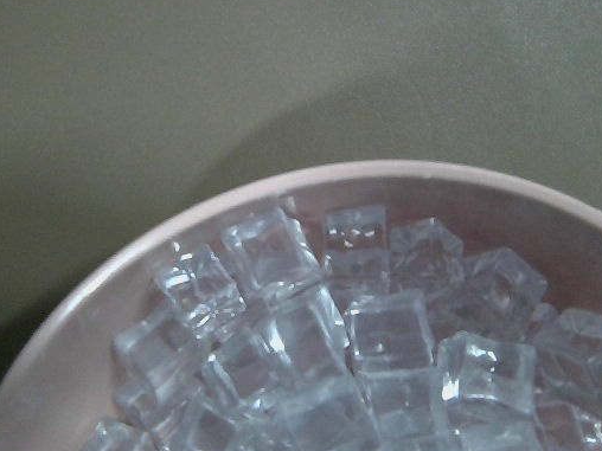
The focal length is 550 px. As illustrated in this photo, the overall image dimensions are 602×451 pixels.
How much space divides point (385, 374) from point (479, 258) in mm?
47

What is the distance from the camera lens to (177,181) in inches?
8.20

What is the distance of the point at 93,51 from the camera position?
0.20 metres

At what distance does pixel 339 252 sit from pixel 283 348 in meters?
0.03

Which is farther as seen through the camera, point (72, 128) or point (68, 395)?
point (72, 128)

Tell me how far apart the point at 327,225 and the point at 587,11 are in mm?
139

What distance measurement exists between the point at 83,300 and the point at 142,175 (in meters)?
0.10

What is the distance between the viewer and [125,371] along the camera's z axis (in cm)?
17.4

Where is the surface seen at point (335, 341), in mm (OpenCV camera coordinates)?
(11, 36, 169)

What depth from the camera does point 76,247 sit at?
208 millimetres

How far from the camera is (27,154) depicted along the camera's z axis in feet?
0.66

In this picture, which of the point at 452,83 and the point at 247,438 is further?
the point at 452,83

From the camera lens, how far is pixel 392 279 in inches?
6.95

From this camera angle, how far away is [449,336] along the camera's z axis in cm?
17.5

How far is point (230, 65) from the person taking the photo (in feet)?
0.67

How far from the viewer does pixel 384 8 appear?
8.15 inches

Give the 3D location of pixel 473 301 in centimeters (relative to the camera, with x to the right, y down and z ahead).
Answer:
(5.5, 2.4, 17.7)

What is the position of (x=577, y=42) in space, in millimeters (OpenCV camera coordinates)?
(108, -72, 216)

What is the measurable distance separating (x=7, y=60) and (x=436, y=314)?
0.579 ft

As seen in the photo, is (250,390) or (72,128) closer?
(250,390)

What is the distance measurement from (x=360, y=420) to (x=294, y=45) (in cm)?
13.4
